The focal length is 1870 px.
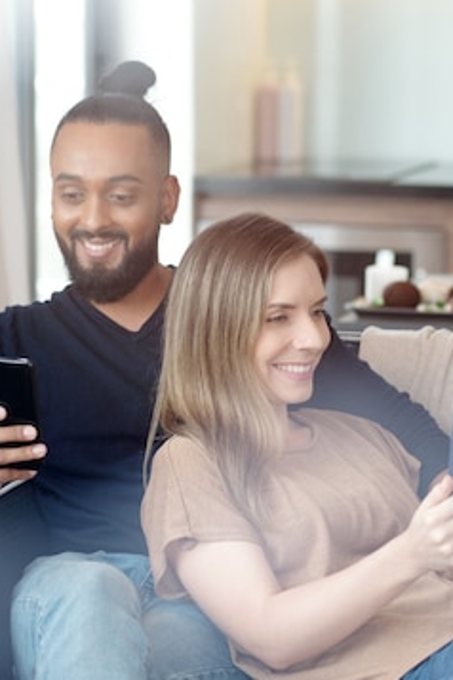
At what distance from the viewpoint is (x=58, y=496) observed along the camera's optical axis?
7.93ft

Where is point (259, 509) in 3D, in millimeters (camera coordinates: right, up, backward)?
(38, -194, -2142)

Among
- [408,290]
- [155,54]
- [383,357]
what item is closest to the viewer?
[383,357]

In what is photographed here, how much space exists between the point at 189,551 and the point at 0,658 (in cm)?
36

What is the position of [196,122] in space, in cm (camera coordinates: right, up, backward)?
(-7, 54, -461)

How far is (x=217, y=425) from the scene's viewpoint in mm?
2156

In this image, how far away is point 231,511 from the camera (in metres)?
2.07

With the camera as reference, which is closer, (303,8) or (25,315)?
(25,315)

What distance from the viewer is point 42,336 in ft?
8.00

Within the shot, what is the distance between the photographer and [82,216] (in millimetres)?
2453

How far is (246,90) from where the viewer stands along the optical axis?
199 inches

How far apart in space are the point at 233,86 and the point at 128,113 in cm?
248

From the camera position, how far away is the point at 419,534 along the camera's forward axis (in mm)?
1918

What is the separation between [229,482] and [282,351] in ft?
0.54

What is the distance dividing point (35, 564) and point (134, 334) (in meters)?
0.35

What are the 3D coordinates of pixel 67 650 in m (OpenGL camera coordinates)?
(-0.17, -0.33, -2.01)

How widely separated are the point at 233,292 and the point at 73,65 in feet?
7.99

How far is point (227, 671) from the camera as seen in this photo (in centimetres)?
216

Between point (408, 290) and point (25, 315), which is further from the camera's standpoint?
point (408, 290)

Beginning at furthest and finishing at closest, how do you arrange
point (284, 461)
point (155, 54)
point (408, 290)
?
point (155, 54)
point (408, 290)
point (284, 461)

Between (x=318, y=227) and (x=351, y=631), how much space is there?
251 centimetres

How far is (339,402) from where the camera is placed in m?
2.47

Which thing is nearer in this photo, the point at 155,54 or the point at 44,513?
the point at 44,513
